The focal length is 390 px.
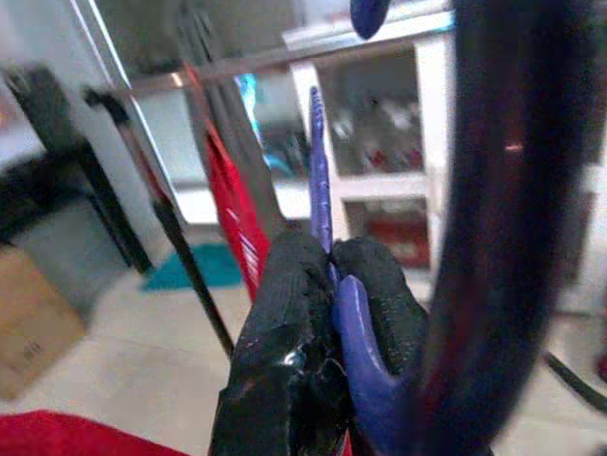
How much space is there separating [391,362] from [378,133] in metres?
0.958

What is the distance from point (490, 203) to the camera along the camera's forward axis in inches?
1.93

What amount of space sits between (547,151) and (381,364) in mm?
37

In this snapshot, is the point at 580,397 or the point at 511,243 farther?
the point at 580,397

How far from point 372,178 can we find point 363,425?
0.996m

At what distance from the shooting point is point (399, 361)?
2.42 inches

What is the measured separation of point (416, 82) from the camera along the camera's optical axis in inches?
33.72

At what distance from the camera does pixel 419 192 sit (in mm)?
968

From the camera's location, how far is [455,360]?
0.183 feet

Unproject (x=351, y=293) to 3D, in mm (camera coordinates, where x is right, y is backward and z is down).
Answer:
(8, -67, 11)

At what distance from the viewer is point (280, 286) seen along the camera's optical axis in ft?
0.229

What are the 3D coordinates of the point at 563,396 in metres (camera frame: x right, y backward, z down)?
(0.585, -0.891, 0.380)

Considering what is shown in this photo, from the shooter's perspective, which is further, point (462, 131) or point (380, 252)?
point (380, 252)

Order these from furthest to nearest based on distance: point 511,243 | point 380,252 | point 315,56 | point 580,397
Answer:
point 580,397
point 315,56
point 380,252
point 511,243

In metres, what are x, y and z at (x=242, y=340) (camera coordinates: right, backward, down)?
(-0.010, -0.062, 0.018)

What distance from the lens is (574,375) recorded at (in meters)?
0.918

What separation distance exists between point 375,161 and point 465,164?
98.5 cm

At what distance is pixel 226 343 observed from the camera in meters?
0.710

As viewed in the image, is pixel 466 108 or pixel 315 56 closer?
pixel 466 108

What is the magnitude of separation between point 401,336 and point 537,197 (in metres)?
0.028

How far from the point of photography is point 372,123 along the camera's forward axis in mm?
956

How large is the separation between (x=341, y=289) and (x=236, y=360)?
0.070 ft

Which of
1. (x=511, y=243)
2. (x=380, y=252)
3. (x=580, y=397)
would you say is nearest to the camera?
(x=511, y=243)
